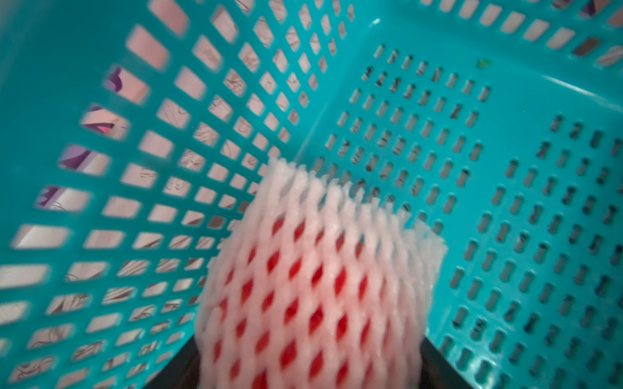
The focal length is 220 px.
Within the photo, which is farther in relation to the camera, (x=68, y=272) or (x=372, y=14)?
(x=372, y=14)

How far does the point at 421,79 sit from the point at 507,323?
126mm

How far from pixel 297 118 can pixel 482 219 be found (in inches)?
4.33

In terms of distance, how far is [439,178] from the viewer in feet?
0.389

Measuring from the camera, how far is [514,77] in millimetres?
117

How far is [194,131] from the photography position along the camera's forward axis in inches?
2.98

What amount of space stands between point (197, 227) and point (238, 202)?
2.2 centimetres

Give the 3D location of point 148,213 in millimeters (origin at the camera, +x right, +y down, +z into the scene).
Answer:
(-54, 7, 75)

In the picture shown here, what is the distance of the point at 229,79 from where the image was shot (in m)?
0.081

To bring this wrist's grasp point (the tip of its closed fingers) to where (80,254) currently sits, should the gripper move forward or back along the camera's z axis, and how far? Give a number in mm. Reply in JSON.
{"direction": "back", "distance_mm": 32}

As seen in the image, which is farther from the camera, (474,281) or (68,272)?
(474,281)

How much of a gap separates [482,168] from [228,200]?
5.24 inches

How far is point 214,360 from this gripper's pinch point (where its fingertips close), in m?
0.049

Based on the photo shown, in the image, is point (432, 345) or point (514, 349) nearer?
point (432, 345)

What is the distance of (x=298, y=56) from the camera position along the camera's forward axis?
0.335ft

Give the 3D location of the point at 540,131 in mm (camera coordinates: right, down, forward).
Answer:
(121, -29, 113)

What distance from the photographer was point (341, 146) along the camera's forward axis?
133mm

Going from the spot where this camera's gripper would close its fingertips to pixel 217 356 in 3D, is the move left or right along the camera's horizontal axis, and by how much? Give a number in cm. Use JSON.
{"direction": "left", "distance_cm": 2.2}

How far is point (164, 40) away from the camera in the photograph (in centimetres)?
5.8

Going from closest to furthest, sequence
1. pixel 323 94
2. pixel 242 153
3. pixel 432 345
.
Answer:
pixel 432 345 < pixel 242 153 < pixel 323 94

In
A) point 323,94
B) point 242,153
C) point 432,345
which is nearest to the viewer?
point 432,345

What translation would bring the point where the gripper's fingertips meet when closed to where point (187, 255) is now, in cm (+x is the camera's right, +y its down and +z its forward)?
(-5.4, -2.4, 0.3)

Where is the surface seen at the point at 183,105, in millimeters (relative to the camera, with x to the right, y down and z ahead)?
(-39, -25, 69)

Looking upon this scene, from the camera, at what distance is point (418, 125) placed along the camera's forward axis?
12.4 cm

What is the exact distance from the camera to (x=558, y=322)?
0.102 metres

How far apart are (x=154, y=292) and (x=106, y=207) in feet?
0.156

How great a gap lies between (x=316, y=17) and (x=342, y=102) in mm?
44
